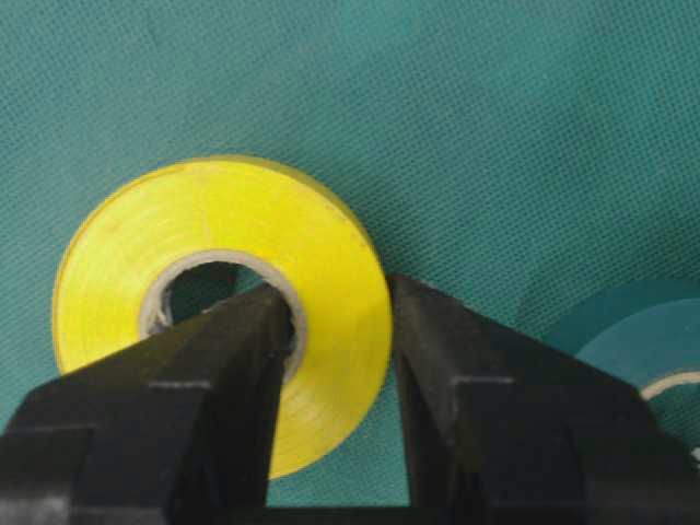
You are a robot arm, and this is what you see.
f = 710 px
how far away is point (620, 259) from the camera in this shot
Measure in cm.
17 centimeters
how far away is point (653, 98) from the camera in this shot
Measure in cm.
17 centimeters
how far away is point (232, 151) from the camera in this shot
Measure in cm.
17 centimeters
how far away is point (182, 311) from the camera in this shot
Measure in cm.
16 centimeters
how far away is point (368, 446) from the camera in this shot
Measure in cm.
18 centimeters
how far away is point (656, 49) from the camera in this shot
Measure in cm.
16 centimeters
